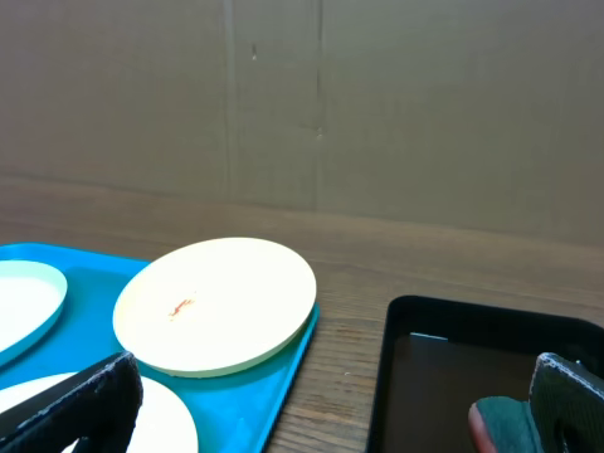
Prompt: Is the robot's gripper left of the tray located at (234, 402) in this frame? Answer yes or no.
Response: No

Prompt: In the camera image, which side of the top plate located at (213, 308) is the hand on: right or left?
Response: right

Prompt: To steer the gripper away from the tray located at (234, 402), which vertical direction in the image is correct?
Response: up

